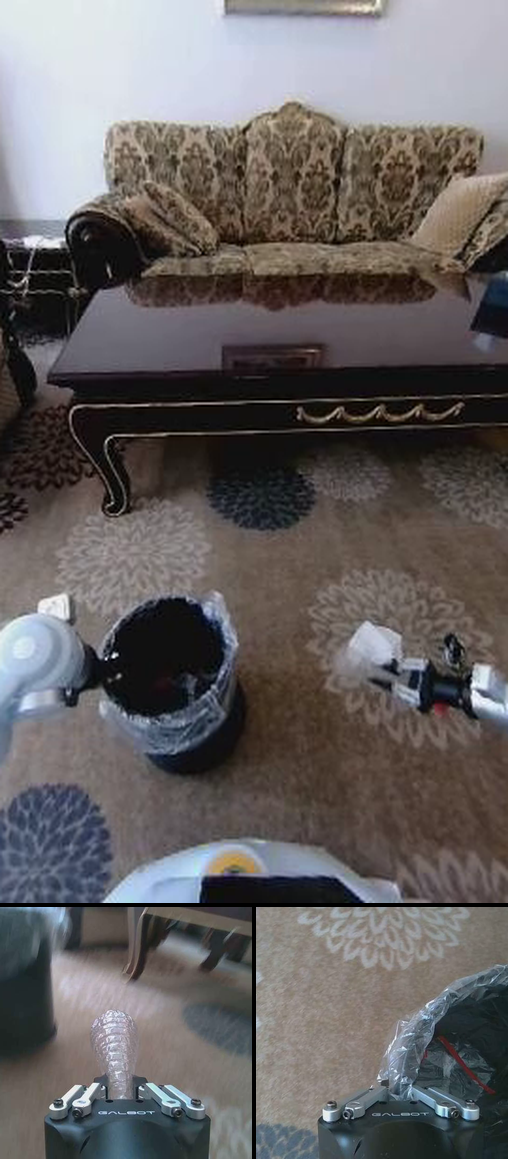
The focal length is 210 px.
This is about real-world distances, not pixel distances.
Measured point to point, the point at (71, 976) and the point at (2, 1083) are 689 millimetres apart.
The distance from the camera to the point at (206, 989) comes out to 1173 millimetres.
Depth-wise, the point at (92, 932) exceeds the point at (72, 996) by 547 millimetres.
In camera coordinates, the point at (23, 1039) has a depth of 385 millimetres.
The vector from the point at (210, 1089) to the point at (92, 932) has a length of 1253 millimetres.
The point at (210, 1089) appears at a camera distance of 527 millimetres.
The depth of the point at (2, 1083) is 419 millimetres.
